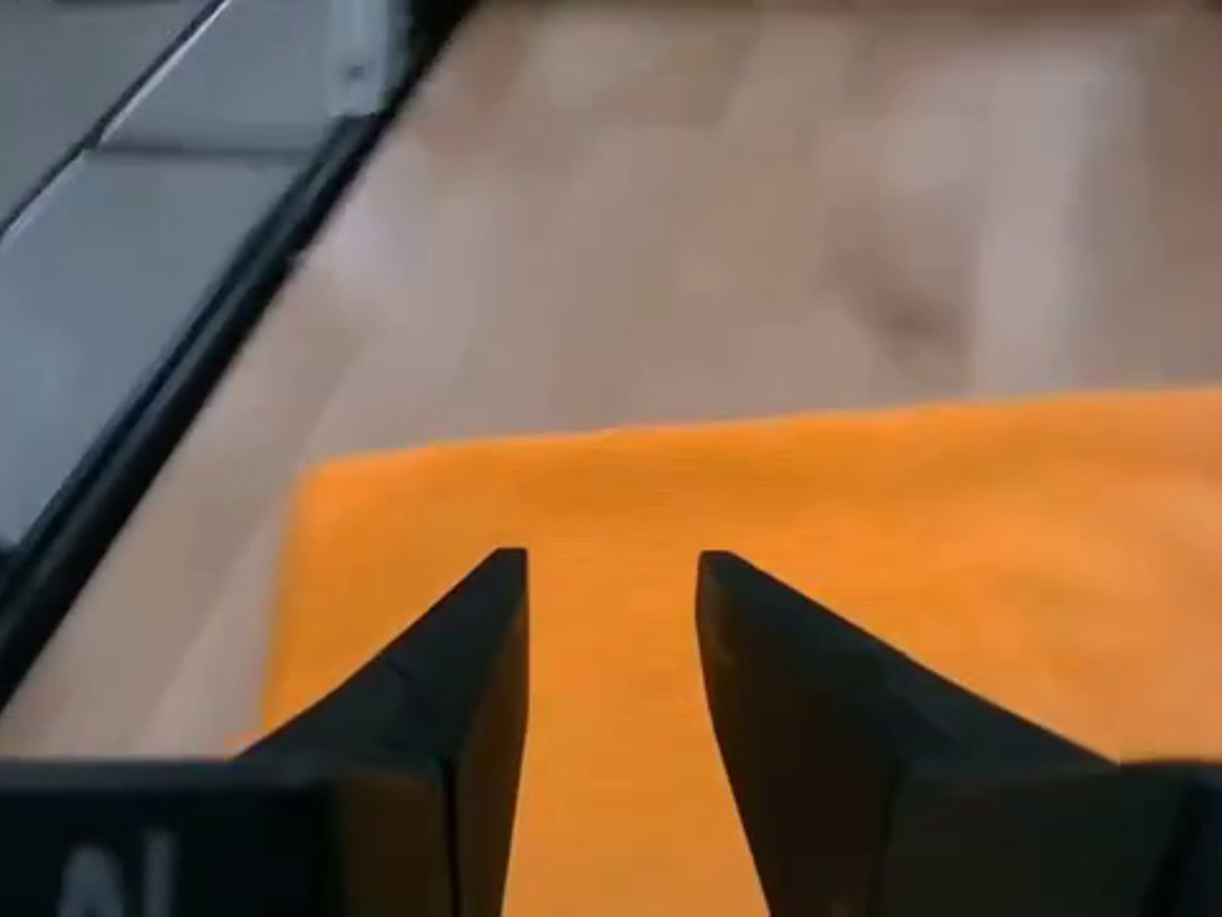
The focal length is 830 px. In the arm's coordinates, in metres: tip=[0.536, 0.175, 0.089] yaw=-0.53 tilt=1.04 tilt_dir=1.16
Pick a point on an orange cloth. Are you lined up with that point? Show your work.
Orange cloth: pixel (1095, 546)
Spot straight below the gripper: (681, 795)
Gap right in the image ≈ 0.101 m
Gap up in the image ≈ 0.050 m
Image right, in the arm's axes = (cos(yaw), sin(yaw)) = (cos(-0.53), sin(-0.53)) = (0.863, -0.506)
Image up, in the arm's axes = (-sin(yaw), cos(yaw)) = (0.506, 0.863)
Move = gap right × image right + gap up × image up = 0.101 × (0.863, -0.506) + 0.050 × (0.506, 0.863) = (0.112, -0.008) m
Goal = tip + move = (0.536, 0.175) + (0.112, -0.008) = (0.648, 0.167) m
Length of the move = √(0.112² + (-0.008)²) = 0.112 m
Lined up (within 0.02 m)? 0.112 ≥ 0.02, so no
